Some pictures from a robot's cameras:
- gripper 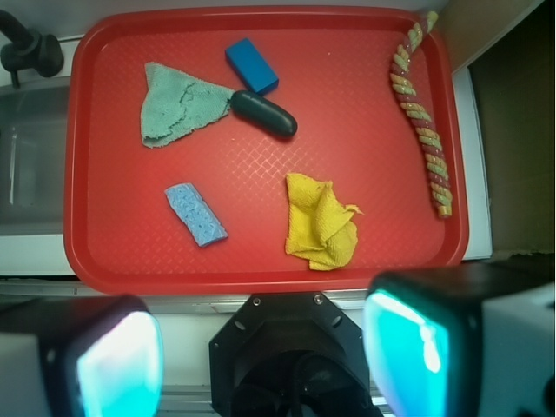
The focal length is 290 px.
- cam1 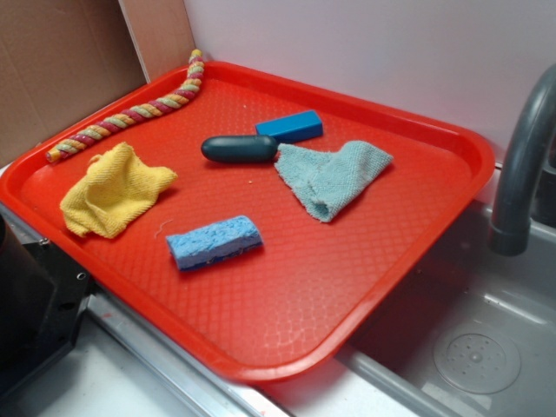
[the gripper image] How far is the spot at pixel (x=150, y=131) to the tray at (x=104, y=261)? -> approx. 14.3 centimetres
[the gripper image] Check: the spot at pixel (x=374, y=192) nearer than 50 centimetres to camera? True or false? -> true
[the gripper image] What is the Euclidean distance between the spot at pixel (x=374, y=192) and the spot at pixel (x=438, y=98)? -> approx. 13.1 centimetres
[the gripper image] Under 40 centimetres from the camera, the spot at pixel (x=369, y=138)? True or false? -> true
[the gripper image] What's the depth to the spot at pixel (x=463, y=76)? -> approx. 31.6 centimetres
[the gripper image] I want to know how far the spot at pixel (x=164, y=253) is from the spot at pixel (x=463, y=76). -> approx. 39.3 centimetres
